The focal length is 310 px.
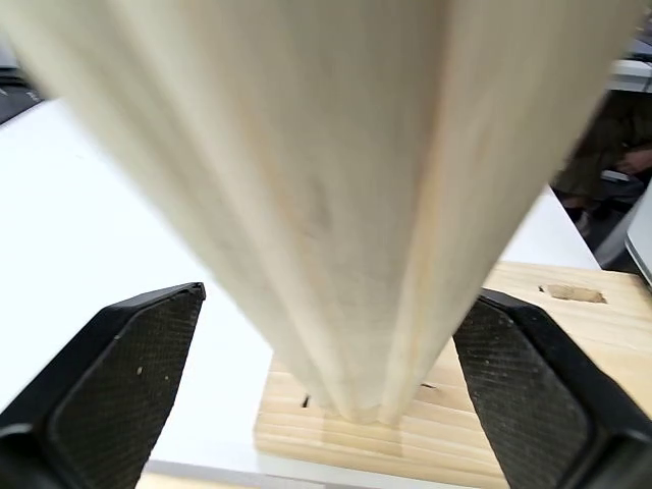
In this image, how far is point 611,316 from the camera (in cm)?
20.1

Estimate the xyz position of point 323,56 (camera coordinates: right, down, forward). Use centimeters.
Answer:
(0.0, -3.0, 4.5)

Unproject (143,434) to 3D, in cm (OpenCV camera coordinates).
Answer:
(-3.9, 3.6, 6.6)

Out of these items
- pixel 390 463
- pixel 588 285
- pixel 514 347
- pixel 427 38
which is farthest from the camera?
pixel 588 285

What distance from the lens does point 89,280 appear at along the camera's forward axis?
0.241 m

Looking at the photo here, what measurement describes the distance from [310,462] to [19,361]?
19.8cm

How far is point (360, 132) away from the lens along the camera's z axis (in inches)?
1.80

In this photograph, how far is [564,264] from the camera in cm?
25.4

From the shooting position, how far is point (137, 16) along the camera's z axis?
0.155ft

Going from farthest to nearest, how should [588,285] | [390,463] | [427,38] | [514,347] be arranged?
[588,285] > [390,463] > [514,347] > [427,38]

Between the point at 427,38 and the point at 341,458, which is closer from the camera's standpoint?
the point at 427,38

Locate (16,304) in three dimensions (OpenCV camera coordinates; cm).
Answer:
(-22.8, 2.8, 22.6)

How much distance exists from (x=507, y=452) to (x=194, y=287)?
0.089 m

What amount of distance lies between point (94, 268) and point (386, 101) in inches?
11.19

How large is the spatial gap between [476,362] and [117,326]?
0.083 metres

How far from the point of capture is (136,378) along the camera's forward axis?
0.213 feet

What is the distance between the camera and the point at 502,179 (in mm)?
49

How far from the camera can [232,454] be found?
158 millimetres

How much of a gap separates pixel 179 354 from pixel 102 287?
20.2 centimetres

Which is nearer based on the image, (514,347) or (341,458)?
(514,347)

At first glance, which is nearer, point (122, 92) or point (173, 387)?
point (122, 92)

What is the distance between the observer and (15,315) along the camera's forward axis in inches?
8.62

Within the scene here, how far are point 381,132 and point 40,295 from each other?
0.293m
